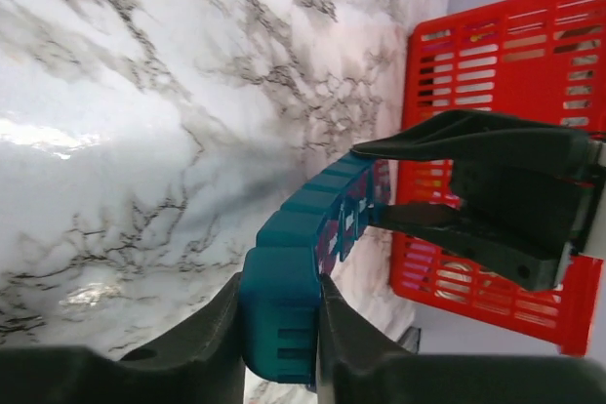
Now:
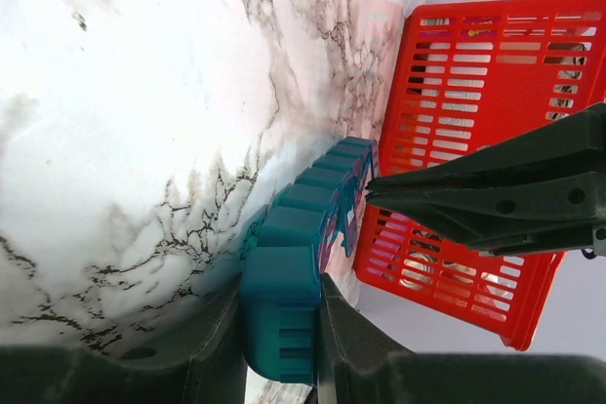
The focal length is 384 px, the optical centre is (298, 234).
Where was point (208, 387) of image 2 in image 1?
on the gripper
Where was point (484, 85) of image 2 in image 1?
[494, 86]
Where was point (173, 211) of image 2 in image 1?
[85, 235]
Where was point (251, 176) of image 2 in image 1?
[178, 204]
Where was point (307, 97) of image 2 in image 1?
[245, 133]
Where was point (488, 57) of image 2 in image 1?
[494, 58]
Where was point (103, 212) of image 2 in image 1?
[12, 238]
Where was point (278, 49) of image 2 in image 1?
[188, 104]
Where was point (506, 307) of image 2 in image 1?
[555, 314]
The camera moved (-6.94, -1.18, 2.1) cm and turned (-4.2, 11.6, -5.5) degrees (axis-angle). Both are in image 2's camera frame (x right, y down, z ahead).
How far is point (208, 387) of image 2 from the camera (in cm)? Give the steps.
Same point in image 1: it moves with the camera, so can't triangulate
Estimated depth ≈ 7.9 cm
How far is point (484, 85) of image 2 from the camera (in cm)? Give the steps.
Same point in image 1: (494, 86)
Lens distortion: small
Corrected for the turn = (494, 86) rotated by (4.2, -11.6, 5.5) degrees = (422, 81)
Disparity in x = 422 - 484 = -62 px
Pixels from centre = 422 - 298 = 124 px
Depth = (focal length * move right - pixels from centre * move ahead) / disparity = (384 * (-6.94) - 124 * 2.1) / (-62) = (-2664.96 - 260.4) / (-62) = -2925.36 / (-62) = 47.2 cm
